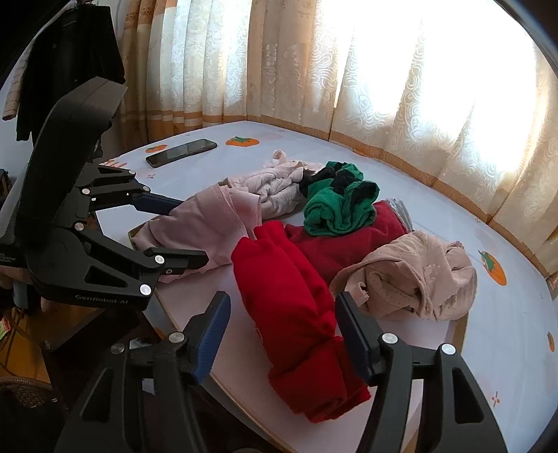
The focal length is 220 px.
the camera and pixel column 271, row 394 more than 30 cm apart? Reply YES or NO. NO.
the camera and pixel column 235, row 330 more than 8 cm apart? Reply YES or NO. YES.
the camera and pixel column 381, row 119 more than 22 cm apart? Reply YES or NO. YES.
the camera and pixel column 343, row 392 more than 4 cm apart? Reply YES or NO. YES.
